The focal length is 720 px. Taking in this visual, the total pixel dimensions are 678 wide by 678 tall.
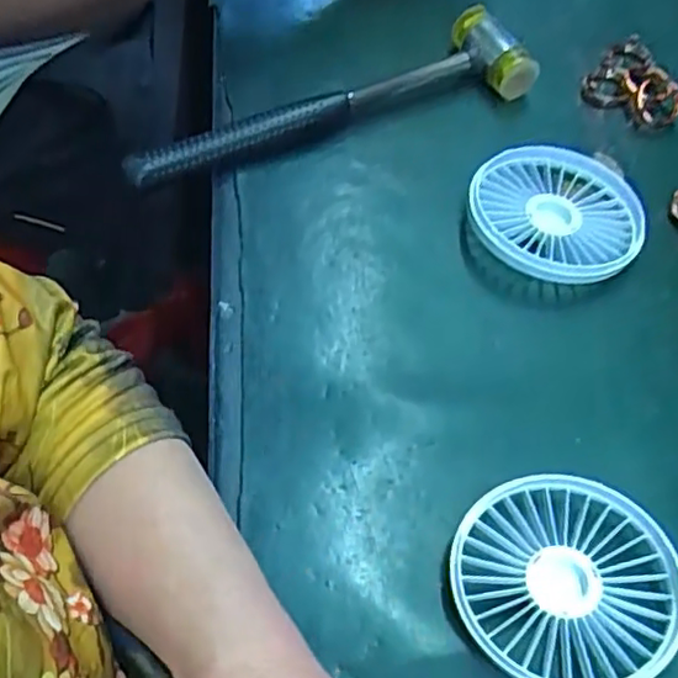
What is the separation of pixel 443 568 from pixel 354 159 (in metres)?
0.246

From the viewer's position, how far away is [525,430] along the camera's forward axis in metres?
0.343

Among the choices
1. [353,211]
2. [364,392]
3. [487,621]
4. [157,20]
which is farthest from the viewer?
[157,20]

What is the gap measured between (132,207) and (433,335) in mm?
410

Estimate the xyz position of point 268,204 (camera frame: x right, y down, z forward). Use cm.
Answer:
(-4.2, -7.4, 42.5)

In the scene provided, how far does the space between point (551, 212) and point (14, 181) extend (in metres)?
0.489

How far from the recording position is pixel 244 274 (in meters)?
0.390

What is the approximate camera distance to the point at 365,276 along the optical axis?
39.8 cm

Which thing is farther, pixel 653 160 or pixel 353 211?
pixel 653 160

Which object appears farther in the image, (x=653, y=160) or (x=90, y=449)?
(x=653, y=160)

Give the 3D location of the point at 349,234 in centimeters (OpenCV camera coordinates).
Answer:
(0.3, -5.5, 41.4)

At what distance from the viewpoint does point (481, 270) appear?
0.414 metres

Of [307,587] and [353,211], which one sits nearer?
[307,587]

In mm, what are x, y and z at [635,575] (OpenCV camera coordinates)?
(120, 98, 307)

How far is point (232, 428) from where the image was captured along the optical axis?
13.36 inches

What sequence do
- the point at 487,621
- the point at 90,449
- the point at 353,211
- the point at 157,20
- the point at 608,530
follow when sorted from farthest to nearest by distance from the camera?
the point at 157,20 → the point at 353,211 → the point at 608,530 → the point at 487,621 → the point at 90,449

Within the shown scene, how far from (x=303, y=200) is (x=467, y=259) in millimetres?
96

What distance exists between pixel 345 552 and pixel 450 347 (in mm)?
123

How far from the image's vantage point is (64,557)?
22.6cm

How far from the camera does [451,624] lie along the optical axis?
292mm

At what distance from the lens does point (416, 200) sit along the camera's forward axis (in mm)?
438

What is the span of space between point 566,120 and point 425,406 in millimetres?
228

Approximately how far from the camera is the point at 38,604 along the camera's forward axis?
20.0 centimetres
